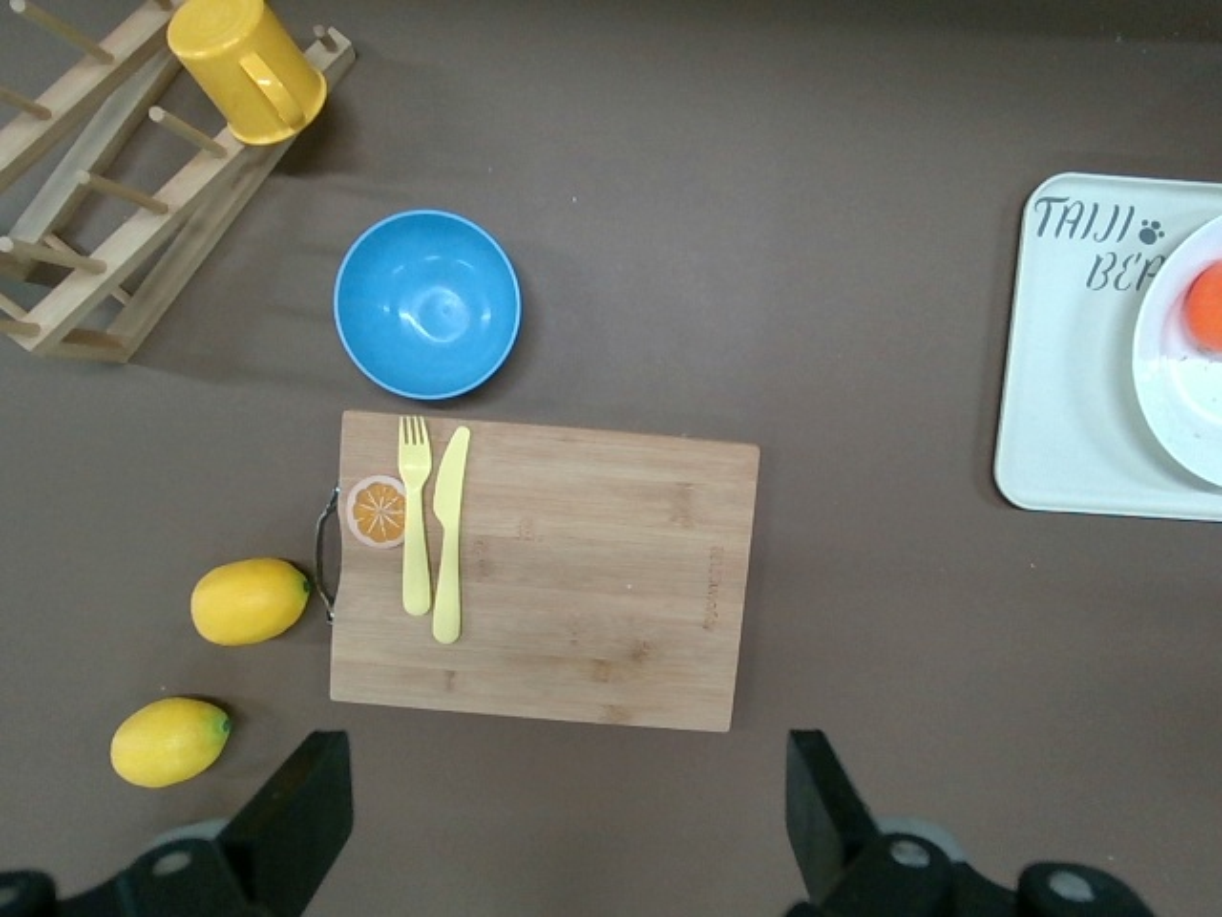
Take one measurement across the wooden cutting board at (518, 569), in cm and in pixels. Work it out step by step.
True span: about 32.3 cm
Edge pixels: (342, 556), (744, 587)
Apparent span = sqrt((744 - 342)^2 + (587 - 556)^2) = 403 px
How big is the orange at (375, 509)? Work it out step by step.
True span: about 5.6 cm
Edge pixels: (375, 476), (375, 547)
Apparent span = 547 - 476 = 71 px
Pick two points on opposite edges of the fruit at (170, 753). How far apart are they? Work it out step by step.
True span: about 6.4 cm
Edge pixels: (170, 698), (170, 784)
Apparent span = 784 - 698 = 86 px
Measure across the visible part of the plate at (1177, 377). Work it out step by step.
True span: about 17.0 cm
Edge pixels: (1177, 249), (1177, 461)
Apparent span = 461 - 249 = 212 px
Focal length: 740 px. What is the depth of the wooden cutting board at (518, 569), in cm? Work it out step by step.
Distance from the camera = focal length * true span / apparent span = 740 * 32.3 / 403 = 59.3 cm
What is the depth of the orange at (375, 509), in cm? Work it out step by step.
Distance from the camera = focal length * true span / apparent span = 740 * 5.6 / 71 = 58.4 cm
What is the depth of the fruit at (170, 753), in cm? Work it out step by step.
Distance from the camera = focal length * true span / apparent span = 740 * 6.4 / 86 = 55.1 cm
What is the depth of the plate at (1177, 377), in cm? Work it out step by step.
Distance from the camera = focal length * true span / apparent span = 740 * 17.0 / 212 = 59.3 cm
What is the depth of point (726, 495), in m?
0.591
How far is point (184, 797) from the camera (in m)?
0.620
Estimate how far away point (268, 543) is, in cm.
60.3
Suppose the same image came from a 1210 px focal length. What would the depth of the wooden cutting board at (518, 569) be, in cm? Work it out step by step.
Distance from the camera = focal length * true span / apparent span = 1210 * 32.3 / 403 = 97.0 cm
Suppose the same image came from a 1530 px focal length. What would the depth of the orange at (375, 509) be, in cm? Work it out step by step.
Distance from the camera = focal length * true span / apparent span = 1530 * 5.6 / 71 = 120.7 cm
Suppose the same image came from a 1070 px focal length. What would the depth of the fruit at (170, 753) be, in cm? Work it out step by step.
Distance from the camera = focal length * true span / apparent span = 1070 * 6.4 / 86 = 79.6 cm
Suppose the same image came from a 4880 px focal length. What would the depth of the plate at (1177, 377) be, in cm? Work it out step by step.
Distance from the camera = focal length * true span / apparent span = 4880 * 17.0 / 212 = 391.3 cm
